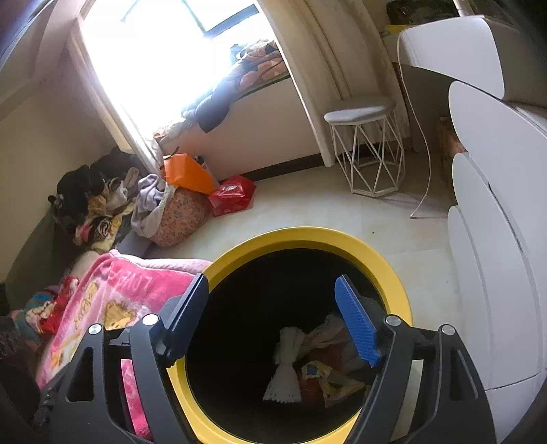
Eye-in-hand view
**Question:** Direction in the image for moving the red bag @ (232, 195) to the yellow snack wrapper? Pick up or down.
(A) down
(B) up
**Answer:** A

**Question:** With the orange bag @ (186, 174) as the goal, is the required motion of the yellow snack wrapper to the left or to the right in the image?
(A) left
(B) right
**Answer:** A

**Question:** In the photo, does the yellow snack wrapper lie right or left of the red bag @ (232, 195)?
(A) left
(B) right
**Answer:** B

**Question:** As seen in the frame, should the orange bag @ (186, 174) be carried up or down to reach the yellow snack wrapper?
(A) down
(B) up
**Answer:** A

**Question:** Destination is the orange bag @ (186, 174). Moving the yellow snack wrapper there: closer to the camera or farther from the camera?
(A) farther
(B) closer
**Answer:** A

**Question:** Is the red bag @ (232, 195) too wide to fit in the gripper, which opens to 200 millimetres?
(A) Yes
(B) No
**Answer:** A

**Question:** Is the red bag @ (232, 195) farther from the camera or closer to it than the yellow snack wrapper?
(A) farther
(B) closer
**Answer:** A

